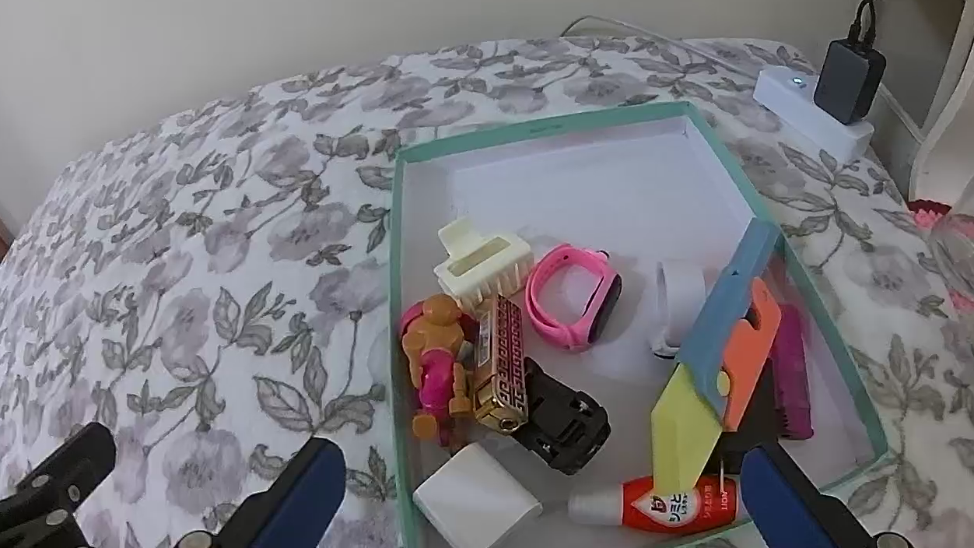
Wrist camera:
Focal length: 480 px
If the aim is to nudge the gold lighter @ 498,380 so it ends up nearer the red glue tube @ 709,507, should the gripper contact the gold lighter @ 498,380 on its right or left side from the camera's perspective?
=> left
Were this image turned on its side clockwise, would the red glue tube @ 709,507 be shown below or above the gold lighter @ 498,380?
=> below
